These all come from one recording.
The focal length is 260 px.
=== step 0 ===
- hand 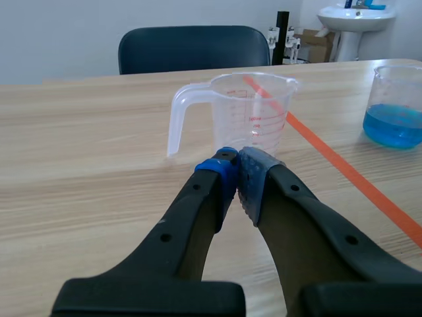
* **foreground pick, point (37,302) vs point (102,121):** point (37,302)
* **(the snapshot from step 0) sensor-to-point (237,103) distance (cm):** 25.1
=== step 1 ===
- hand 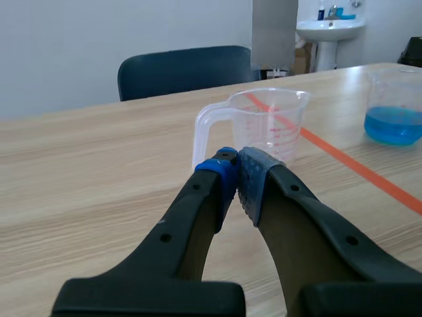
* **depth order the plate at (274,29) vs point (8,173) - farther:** point (8,173)
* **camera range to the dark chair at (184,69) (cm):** 78.2
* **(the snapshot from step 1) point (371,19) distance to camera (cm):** 214.9
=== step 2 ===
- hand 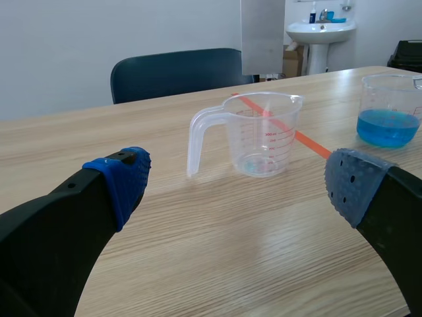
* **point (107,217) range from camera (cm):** 9.5
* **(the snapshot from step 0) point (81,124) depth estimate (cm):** 39.7
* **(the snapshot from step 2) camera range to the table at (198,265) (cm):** 22.4
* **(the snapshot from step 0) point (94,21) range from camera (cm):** 105.1
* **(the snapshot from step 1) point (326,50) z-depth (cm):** 228.2
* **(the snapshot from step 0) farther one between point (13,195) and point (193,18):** point (193,18)
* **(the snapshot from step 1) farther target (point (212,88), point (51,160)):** point (212,88)
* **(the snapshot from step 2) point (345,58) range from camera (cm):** 235.0
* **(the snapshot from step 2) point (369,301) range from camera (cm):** 18.9
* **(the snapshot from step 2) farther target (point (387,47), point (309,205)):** point (387,47)
